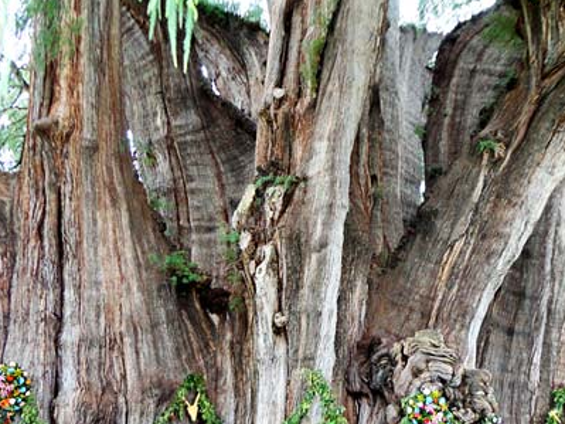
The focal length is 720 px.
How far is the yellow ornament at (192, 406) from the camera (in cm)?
729.7
